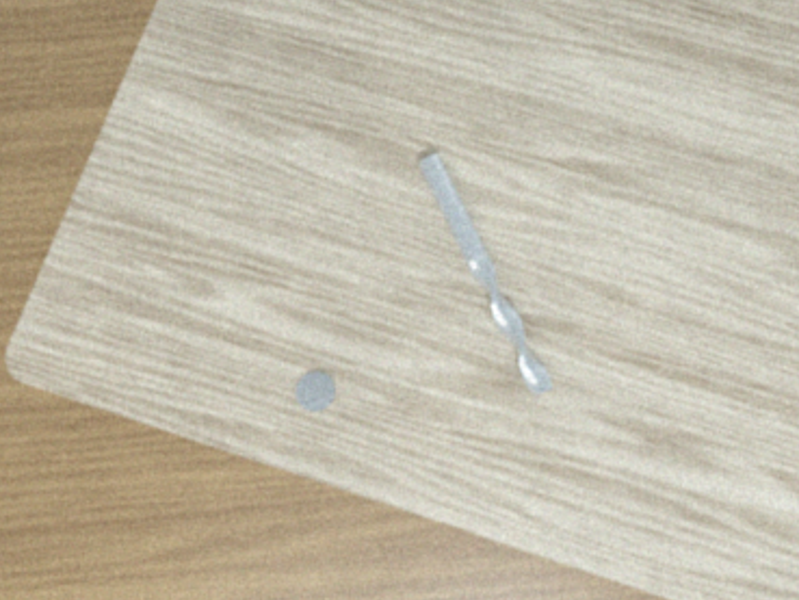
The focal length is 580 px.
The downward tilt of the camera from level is 79°.
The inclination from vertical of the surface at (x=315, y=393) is 90°.
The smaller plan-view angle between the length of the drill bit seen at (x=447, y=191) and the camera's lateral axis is 65°.
